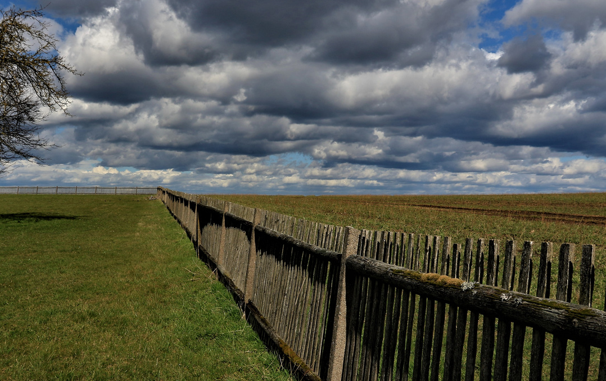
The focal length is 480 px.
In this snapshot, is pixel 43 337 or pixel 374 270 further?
pixel 43 337

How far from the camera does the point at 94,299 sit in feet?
26.8

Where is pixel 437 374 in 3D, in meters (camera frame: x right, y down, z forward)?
(0.79, 1.10, 2.96)

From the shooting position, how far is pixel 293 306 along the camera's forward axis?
5091 mm

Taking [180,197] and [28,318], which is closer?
[28,318]

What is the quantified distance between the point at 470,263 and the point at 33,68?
2396cm

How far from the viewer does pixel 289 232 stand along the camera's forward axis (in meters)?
5.84

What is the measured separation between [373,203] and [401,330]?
4299cm

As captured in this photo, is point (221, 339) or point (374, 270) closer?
point (374, 270)

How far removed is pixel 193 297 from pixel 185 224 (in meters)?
10.7

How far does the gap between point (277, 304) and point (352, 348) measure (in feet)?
6.02

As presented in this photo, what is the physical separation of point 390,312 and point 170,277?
748 cm

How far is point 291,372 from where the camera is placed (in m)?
4.78

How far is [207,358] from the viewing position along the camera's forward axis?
5.46 meters

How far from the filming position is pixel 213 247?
33.7ft

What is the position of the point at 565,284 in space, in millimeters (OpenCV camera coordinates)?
(1136, 410, 2206)

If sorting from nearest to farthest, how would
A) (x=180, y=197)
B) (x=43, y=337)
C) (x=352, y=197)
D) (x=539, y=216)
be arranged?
1. (x=43, y=337)
2. (x=180, y=197)
3. (x=539, y=216)
4. (x=352, y=197)

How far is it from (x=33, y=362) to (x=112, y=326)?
144 cm

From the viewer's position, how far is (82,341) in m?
5.98

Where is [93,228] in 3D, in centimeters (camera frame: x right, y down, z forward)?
(-927, 170, 2068)

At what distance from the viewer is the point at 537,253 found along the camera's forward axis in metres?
12.6

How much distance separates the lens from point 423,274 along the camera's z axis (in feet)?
9.82

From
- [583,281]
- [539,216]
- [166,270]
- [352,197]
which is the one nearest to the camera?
[583,281]
